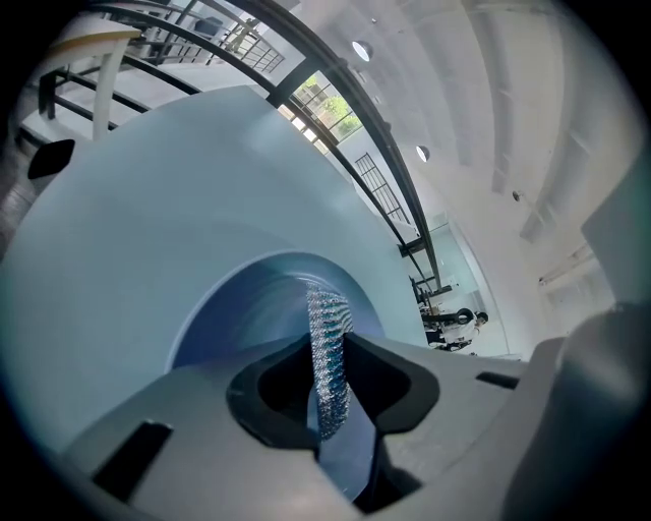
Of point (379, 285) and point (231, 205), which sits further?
point (379, 285)

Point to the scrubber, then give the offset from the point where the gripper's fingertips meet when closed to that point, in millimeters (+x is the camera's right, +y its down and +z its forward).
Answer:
(328, 351), offset (-8, 3, -23)

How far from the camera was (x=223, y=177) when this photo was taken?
13.9 centimetres

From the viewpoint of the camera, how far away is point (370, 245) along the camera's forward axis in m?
0.49

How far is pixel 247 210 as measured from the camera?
153mm

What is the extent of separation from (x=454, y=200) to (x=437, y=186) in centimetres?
74.2

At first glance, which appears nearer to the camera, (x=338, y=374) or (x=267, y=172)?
(x=338, y=374)

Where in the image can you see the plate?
(239, 321)

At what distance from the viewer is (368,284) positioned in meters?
0.35

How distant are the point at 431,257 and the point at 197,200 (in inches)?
76.29

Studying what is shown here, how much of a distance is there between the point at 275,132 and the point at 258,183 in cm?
20.8

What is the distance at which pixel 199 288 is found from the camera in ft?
0.29

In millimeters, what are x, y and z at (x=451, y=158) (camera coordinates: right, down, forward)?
(4135, -3436, 3773)

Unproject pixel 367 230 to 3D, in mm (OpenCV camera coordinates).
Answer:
(142, -107, 533)

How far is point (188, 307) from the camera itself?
0.08 metres

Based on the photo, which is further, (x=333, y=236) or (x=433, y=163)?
(x=433, y=163)

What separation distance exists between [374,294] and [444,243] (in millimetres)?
5842

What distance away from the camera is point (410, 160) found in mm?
4785

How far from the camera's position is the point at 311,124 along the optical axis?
484mm
